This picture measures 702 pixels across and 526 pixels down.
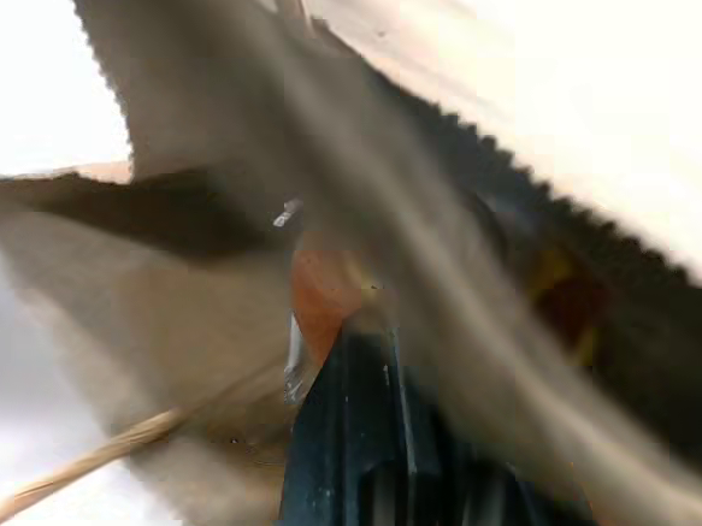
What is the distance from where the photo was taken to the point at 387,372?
0.069 m

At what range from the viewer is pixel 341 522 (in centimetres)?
5.5

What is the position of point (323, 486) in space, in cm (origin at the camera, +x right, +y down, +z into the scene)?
(-0.3, 2.7, 5.8)

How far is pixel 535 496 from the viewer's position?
0.187 ft

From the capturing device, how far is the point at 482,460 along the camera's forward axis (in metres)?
0.060

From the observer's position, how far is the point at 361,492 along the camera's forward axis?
57 millimetres

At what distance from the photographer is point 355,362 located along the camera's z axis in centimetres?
6.9

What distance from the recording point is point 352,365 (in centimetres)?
6.9

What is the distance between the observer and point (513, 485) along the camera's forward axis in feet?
0.189

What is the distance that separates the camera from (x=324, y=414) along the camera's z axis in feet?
0.210
